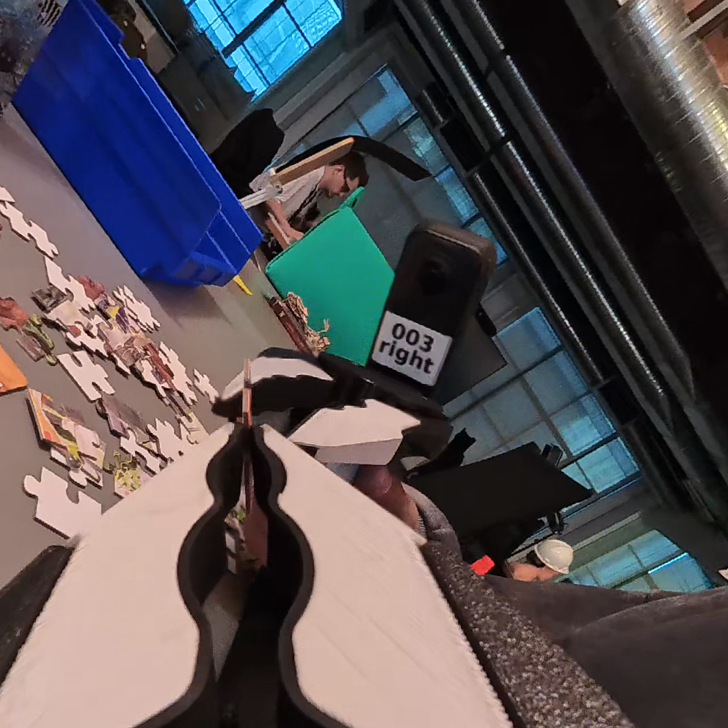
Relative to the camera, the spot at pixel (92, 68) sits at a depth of 0.531 m.
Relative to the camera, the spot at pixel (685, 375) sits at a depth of 5.256 m.
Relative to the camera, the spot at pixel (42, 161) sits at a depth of 0.516 m.
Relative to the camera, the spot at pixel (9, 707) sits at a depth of 0.055 m.
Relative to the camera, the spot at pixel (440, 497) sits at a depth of 1.459 m.
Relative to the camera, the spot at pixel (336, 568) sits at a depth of 0.086 m.
